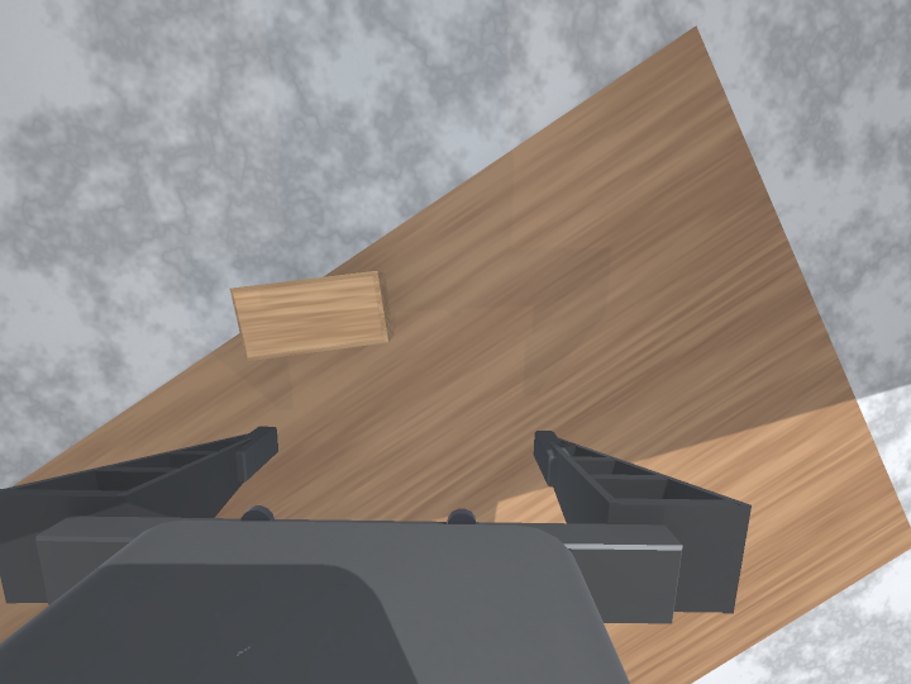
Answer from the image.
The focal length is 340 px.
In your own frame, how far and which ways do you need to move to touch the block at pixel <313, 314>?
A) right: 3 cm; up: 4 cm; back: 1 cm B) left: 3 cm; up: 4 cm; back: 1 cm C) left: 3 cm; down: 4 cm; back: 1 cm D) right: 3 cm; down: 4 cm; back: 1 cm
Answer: B
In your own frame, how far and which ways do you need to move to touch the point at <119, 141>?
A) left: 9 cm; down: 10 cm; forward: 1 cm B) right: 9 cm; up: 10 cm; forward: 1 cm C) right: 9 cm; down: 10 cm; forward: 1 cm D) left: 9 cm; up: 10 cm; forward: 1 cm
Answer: D
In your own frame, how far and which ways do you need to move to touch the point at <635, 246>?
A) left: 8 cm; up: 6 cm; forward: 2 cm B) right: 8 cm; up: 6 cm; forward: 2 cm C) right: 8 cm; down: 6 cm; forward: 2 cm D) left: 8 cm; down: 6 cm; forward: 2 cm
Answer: B
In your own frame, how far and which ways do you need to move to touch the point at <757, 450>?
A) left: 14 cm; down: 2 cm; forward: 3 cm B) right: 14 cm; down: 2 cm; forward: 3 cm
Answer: B
